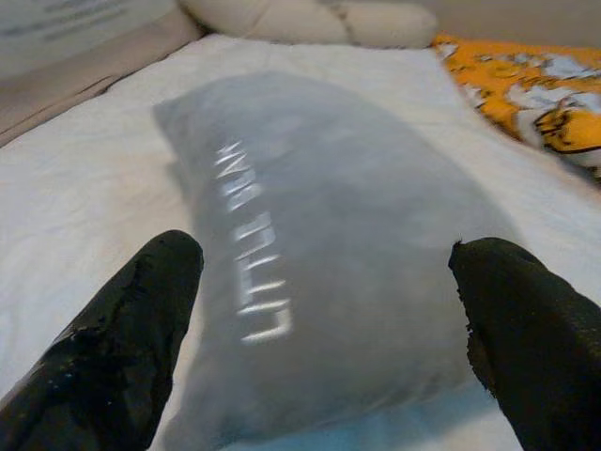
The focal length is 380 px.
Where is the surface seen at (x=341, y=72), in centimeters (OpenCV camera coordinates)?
(10.4, -35.9, 90.8)

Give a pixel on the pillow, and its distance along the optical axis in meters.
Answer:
[320,216], 0.217 meters

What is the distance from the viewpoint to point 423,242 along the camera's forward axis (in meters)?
0.201

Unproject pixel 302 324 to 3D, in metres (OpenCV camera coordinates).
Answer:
(0.002, 0.048, 0.180)

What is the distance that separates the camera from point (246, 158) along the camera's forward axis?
270 millimetres

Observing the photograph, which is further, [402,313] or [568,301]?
[402,313]

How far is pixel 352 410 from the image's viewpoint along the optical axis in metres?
0.173

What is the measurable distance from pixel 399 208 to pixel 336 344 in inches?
3.45

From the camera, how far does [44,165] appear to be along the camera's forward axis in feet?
1.712

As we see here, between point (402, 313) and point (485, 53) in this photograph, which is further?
point (485, 53)

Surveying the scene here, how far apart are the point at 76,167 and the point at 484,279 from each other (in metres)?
0.566

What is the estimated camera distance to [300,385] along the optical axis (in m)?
0.170

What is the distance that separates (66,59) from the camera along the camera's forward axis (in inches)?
28.08

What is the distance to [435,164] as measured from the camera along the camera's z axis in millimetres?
262

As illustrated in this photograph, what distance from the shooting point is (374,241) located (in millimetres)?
202

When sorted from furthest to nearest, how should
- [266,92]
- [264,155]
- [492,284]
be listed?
[266,92] → [264,155] → [492,284]

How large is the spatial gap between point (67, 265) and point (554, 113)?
706 millimetres

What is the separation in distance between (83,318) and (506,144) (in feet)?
2.335
